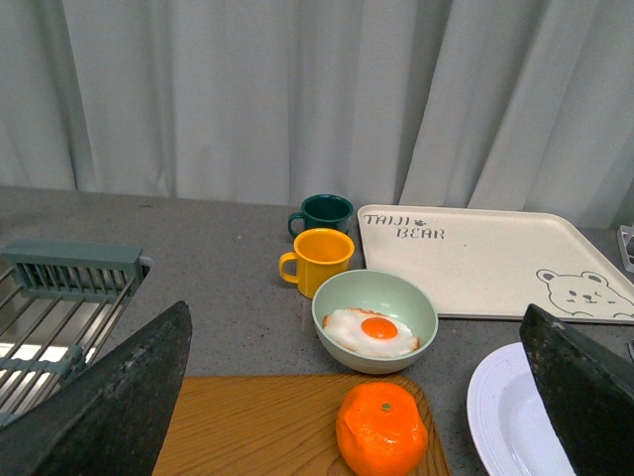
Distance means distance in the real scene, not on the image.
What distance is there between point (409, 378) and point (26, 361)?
44.9cm

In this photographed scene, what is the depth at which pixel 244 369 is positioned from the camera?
0.423m

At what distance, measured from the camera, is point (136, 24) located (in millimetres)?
584

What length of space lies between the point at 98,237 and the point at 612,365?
2.218 ft

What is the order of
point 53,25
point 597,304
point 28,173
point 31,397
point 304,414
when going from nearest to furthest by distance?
point 304,414, point 31,397, point 597,304, point 53,25, point 28,173

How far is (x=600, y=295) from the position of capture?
0.562 m

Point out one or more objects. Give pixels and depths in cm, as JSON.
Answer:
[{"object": "orange", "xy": [381, 427], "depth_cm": 30.2}]

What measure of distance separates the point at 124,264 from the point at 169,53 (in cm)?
32.6

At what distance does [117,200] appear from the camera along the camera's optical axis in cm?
71.7

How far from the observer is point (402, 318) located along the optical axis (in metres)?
0.468

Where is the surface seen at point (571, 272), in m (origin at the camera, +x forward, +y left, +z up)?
(0.607, -0.394, -0.044)

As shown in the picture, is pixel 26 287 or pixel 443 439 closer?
pixel 443 439

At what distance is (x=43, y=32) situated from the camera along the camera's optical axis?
60.1cm

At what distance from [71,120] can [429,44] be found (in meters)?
0.606

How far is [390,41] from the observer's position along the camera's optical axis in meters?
0.575

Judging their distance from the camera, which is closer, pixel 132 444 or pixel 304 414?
pixel 132 444

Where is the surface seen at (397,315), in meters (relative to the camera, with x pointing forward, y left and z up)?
(0.473, -0.097, -0.086)

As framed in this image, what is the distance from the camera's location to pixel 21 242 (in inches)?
22.78
